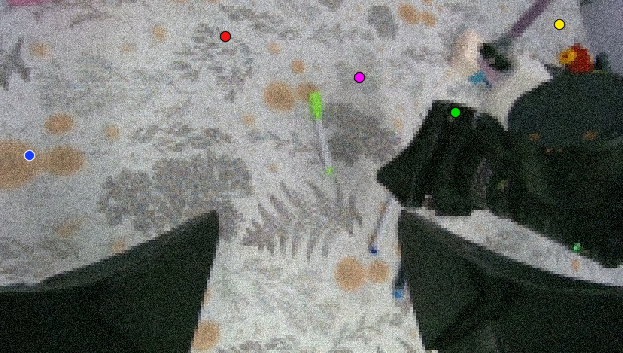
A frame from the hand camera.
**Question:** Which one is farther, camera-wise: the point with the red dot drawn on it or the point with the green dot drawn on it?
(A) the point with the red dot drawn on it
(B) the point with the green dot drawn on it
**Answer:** A

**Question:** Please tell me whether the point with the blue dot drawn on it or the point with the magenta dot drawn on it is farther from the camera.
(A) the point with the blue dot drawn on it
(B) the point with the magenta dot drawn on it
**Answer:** B

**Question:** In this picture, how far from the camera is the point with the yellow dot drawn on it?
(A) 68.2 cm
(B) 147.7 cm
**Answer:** A

